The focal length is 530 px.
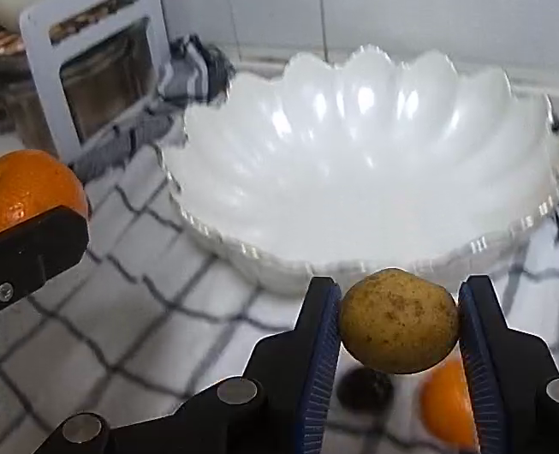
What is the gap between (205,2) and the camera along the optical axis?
0.53m

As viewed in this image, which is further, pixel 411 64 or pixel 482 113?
pixel 411 64

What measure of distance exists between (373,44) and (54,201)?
39.5cm

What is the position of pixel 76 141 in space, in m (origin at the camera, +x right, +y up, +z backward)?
(-0.193, 0.072, -0.466)

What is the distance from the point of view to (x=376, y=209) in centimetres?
37.8

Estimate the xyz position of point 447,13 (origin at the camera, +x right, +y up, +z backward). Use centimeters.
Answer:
(14.5, 18.9, -42.3)

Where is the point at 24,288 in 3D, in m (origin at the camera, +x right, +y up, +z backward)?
(-0.069, -0.018, -0.129)

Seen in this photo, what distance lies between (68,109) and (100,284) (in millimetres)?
178

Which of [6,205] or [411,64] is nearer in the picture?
[6,205]

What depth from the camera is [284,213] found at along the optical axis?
0.39m

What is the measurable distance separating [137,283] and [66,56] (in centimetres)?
21.8

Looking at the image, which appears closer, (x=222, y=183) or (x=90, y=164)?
(x=222, y=183)

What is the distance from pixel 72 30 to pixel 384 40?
298mm

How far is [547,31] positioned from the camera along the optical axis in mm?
389

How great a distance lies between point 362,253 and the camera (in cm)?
34.6

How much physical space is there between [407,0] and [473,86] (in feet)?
0.34

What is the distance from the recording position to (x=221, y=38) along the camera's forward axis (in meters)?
0.55

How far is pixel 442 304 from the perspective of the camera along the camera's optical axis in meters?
0.11

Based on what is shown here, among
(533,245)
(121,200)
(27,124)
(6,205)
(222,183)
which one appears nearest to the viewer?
(6,205)

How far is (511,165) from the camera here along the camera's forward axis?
0.36 meters

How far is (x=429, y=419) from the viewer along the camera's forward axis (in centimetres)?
23.2

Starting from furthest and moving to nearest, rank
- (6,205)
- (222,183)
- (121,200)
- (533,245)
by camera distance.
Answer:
(121,200) → (222,183) → (533,245) → (6,205)

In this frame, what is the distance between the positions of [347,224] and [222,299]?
4.09 inches
